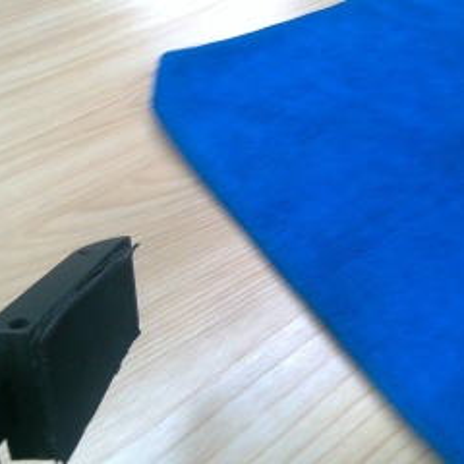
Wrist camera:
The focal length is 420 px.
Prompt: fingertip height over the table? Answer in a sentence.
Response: The tool tip's height over the table is 63 mm.

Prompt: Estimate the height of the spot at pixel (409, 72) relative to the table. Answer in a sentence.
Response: Measured up from the table, the spot at pixel (409, 72) is at 0 mm.

